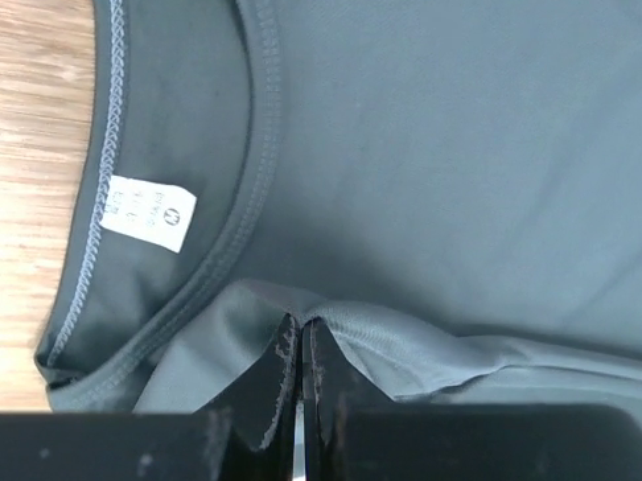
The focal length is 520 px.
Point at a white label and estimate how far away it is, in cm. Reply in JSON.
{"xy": [151, 213], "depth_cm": 19.6}
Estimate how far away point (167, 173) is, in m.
0.192
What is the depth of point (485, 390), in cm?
26.7
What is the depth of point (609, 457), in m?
0.032
